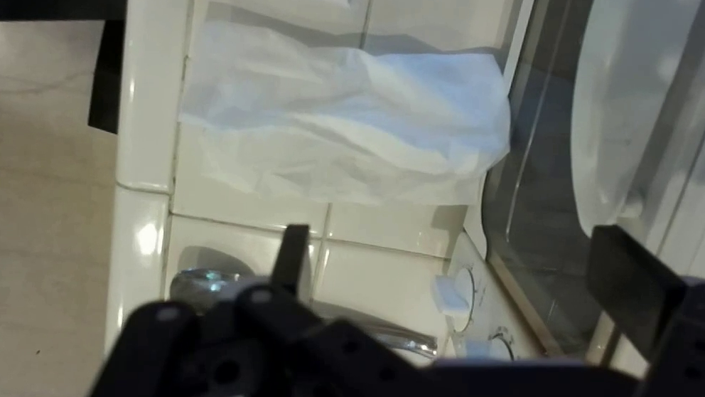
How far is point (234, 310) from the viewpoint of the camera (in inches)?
4.45

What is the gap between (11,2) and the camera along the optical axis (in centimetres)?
64.4

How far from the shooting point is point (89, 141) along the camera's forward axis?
4.209 ft

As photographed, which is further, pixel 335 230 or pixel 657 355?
pixel 335 230

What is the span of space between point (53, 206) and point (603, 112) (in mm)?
1440

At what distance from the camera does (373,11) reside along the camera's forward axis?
33.0 centimetres

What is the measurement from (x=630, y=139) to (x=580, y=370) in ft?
0.319

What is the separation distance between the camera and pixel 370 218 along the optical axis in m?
0.380

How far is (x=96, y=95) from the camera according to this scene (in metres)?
1.129

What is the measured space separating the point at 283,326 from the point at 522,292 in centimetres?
18.9

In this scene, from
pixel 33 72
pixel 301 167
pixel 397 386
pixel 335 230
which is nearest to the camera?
pixel 397 386

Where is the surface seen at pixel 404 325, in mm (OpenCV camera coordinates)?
(41, 100, 413)

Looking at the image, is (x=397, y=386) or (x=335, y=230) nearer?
(x=397, y=386)

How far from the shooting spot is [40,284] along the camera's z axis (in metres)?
1.399

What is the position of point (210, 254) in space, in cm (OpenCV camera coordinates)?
(-10.4, 4.1, 38.4)

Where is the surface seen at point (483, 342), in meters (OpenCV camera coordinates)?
(0.068, 0.074, 0.271)

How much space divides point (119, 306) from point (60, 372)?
133.4 centimetres

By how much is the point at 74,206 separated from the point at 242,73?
1.205 metres

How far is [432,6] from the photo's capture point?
13.00 inches

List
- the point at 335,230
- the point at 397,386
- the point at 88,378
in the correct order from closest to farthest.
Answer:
the point at 397,386, the point at 335,230, the point at 88,378

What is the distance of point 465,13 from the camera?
0.332 meters

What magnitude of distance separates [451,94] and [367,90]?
0.053 m
